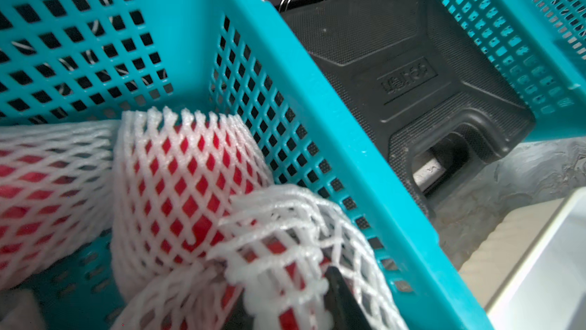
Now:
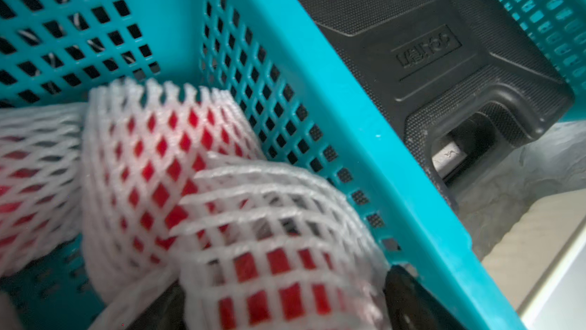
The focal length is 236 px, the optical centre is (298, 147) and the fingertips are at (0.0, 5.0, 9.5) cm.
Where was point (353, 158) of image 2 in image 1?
[344, 171]
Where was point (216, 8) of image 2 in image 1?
[230, 42]
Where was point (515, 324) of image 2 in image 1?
[475, 305]
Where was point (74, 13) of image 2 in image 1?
[107, 44]
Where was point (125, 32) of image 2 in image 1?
[147, 59]
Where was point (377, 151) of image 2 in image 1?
[364, 165]
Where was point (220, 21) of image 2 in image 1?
[232, 53]
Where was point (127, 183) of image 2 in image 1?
[161, 195]
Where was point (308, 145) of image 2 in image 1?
[306, 159]
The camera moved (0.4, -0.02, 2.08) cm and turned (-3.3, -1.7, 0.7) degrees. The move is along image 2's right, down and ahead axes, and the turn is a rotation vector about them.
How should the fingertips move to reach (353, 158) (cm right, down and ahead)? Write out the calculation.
Same point in image 1: (344, 171)
Lens distortion: small
Without the rotation = (344, 171) rotated by (3.3, 1.7, -0.7) degrees = (351, 157)
Shift in x = 351 - 353 = -2 px, too small to triangulate
Estimated depth ≈ 9.2 cm
Right of the camera = (x - centre x) * depth / focal length = (353 - 298) * 9.2 / 236 = 2.1 cm
Down from the camera = (y - centre y) * depth / focal length = (158 - 147) * 9.2 / 236 = 0.4 cm
From the fingertips = (right, down, depth) - fingertips = (2.1, 0.4, 9.2) - (0.0, 5.0, 9.5) = (2.1, -4.6, -0.3) cm
Between the fingers? no
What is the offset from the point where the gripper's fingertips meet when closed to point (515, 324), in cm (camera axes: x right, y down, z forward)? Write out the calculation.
Same point in image 1: (475, 305)
Lens distortion: small
Without the rotation = (475, 305) rotated by (3.3, 1.7, -0.7) degrees = (481, 287)
Shift in y = 287 - 324 = -37 px
Pixels from centre = 287 - 147 = 140 px
Depth = (focal length * move down - pixels from centre * move ahead) / shift = (236 * (-0.02) - 140 * 2.08) / (-37) = (-4.72 - 291.2) / (-37) = -295.92 / (-37) = 8.0 cm
Right of the camera ≈ 7.4 cm
Down from the camera ≈ 5.6 cm
From the fingertips = (right, down, depth) - fingertips = (7.4, 5.6, 8.0) - (0.0, 5.0, 9.5) = (7.4, 0.6, -1.5) cm
Between the fingers? no
